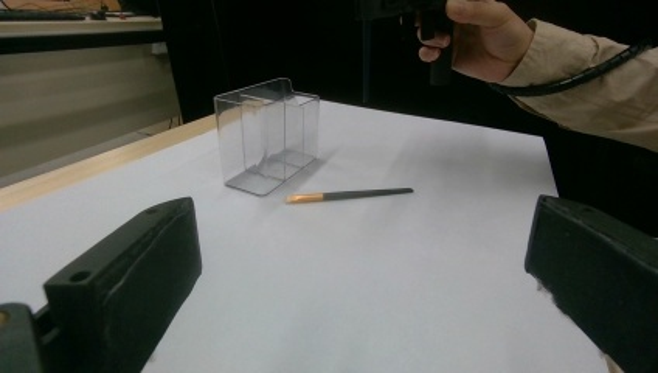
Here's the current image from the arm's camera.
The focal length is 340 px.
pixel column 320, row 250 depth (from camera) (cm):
29.3
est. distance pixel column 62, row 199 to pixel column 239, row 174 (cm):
17.8
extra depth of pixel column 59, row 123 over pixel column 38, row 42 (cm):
44.4
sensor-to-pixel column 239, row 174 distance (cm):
37.0
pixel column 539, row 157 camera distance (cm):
50.4
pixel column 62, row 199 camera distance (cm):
34.1
